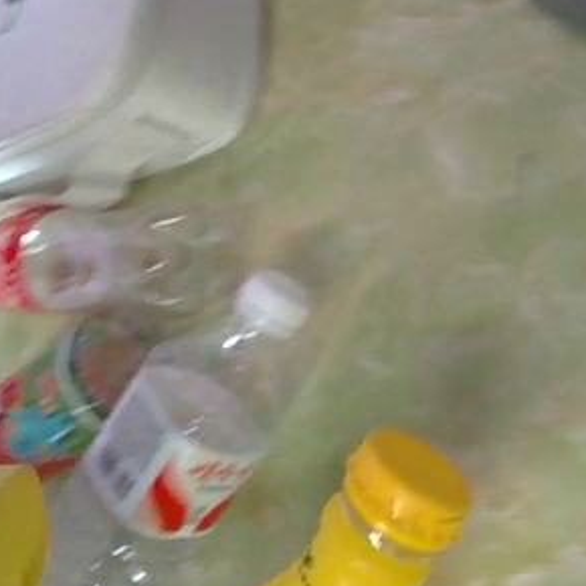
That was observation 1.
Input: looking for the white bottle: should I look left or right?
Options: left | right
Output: left
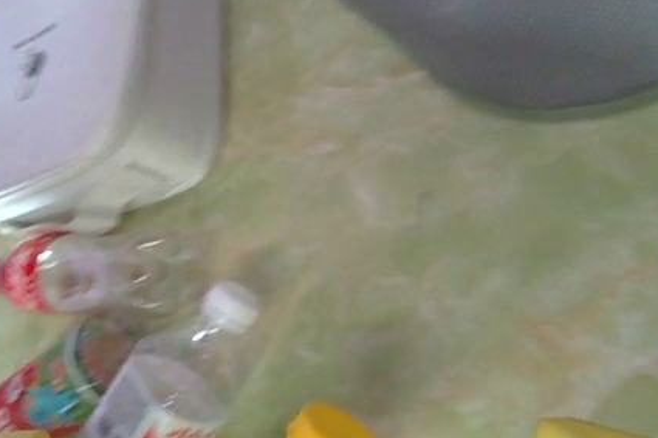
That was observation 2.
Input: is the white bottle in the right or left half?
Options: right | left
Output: left
